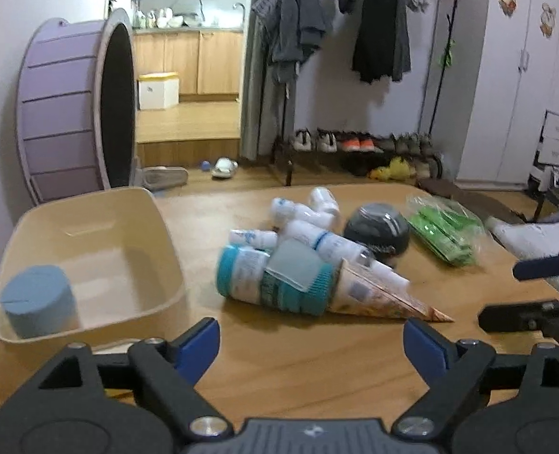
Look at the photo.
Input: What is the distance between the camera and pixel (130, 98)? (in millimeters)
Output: 1510
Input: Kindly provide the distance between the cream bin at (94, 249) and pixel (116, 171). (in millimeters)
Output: 1348
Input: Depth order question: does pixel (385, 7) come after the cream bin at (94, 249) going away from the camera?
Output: Yes.
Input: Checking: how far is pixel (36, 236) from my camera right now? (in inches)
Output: 11.1
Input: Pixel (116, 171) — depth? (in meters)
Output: 1.525
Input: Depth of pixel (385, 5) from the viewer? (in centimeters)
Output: 148.0
